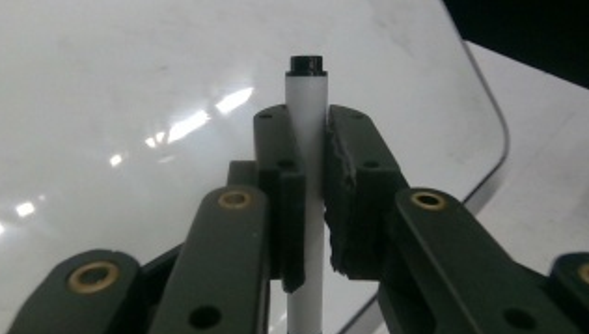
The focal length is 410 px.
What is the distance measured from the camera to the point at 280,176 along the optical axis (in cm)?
8.5

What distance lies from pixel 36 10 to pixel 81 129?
5.4 centimetres

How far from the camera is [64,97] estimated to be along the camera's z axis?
0.549 ft

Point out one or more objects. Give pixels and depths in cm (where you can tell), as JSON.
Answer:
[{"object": "glossy whiteboard", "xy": [75, 96], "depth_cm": 17.0}, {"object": "marker", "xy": [306, 142]}]

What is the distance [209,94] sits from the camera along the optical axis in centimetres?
20.3

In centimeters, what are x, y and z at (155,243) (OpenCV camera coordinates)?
(-6.1, 3.4, 17.4)

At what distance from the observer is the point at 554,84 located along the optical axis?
47.1 cm

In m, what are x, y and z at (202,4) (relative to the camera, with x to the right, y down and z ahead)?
(-0.048, -0.084, 0.211)

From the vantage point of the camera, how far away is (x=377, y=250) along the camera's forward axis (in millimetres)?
92

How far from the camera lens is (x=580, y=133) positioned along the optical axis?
406mm

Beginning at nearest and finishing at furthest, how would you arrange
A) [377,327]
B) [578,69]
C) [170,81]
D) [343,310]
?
[170,81] → [343,310] → [377,327] → [578,69]

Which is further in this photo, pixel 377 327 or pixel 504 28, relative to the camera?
pixel 504 28

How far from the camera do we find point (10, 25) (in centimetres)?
16.2

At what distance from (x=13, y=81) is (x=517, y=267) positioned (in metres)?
0.182

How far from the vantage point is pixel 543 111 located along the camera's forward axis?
0.430 m

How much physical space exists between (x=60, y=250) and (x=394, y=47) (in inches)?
9.27

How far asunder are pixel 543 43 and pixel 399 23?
49.4 cm
